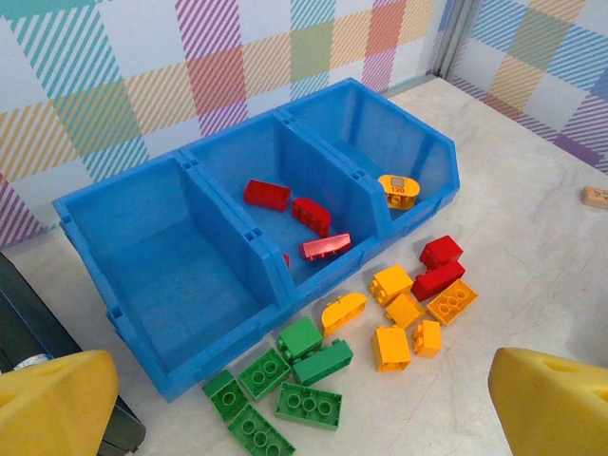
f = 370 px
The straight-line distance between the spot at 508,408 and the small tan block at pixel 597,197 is 66.7cm.
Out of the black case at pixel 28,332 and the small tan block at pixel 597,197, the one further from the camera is the small tan block.
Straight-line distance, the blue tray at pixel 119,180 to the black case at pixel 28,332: 25.1cm.
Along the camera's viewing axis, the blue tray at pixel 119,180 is 43.3cm out.
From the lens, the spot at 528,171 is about 64.3cm away.
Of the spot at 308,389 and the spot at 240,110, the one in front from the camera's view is the spot at 308,389.
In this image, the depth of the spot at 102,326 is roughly 43.7cm.
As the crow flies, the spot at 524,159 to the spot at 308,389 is 56.6cm.
